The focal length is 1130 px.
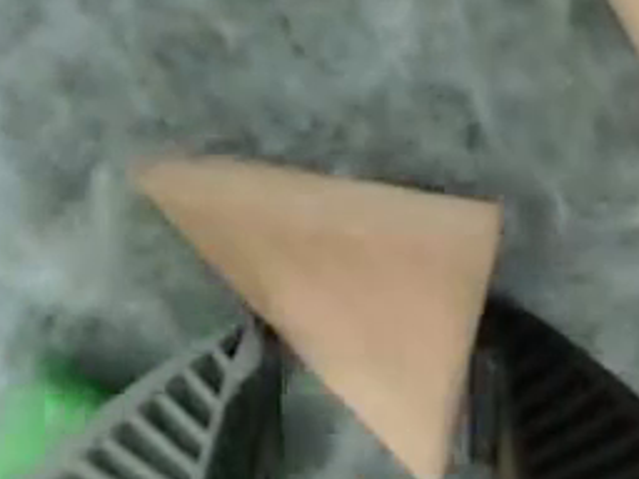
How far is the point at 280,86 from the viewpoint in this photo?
4.00 inches

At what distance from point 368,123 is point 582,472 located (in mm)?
36

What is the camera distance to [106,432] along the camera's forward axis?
0.099 meters

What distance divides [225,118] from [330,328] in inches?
0.87

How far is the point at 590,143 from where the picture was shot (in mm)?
103

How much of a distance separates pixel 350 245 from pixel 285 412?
2.2cm

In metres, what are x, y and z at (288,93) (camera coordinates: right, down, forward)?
(-0.003, -0.013, 0.102)

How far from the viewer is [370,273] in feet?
0.345

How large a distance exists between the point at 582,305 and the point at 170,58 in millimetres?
46

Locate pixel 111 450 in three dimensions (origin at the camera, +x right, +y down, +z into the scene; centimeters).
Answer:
(-1.7, 1.8, 9.7)

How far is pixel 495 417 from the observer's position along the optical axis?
0.351 feet

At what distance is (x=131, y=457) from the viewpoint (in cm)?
9.7

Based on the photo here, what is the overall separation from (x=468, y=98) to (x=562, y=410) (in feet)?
0.095

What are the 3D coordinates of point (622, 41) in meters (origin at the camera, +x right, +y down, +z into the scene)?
(0.027, -0.017, 0.098)

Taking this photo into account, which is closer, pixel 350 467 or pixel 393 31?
pixel 393 31

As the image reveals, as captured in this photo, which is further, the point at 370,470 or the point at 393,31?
the point at 370,470

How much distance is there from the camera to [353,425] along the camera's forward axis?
118 millimetres

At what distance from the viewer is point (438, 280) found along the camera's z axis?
10.5 cm

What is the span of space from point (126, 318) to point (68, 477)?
2.2 cm

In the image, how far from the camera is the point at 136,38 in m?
0.101
